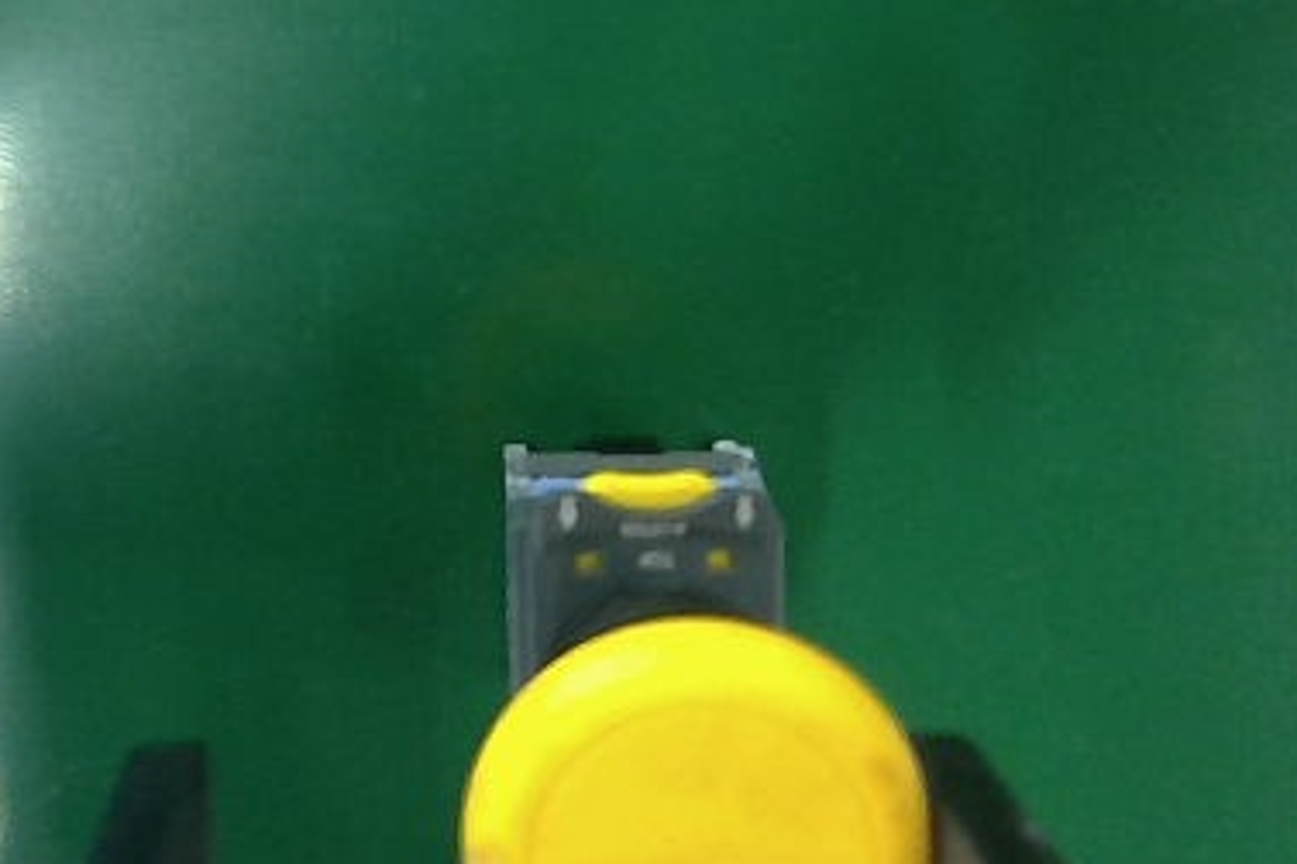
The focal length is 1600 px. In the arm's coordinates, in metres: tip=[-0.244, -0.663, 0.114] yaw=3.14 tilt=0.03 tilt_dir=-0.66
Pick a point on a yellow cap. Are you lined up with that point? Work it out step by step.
Yellow cap: at (696, 807)
Spot straight below the gripper: (542, 816)
Offset right in the picture ≈ 0.013 m
Offset up in the picture ≈ 0.012 m
Picture right, in the arm's axes = (cos(yaw), sin(yaw)) = (cos(3.14), sin(3.14)) = (-1.000, 0.002)
Picture up, in the arm's axes = (-sin(yaw), cos(yaw)) = (-0.002, -1.000)
Move = offset right × picture right + offset up × picture up = 0.013 × (-1.000, 0.002) + 0.012 × (-0.002, -1.000) = (-0.013, -0.012) m
New position = tip + move = (-0.244, -0.663) + (-0.013, -0.012) = (-0.257, -0.675) m
Length of the move = √((-0.013)² + (-0.012)²) = 0.018 m
Lined up (within 0.02 m)? 0.018 < 0.02, so yes
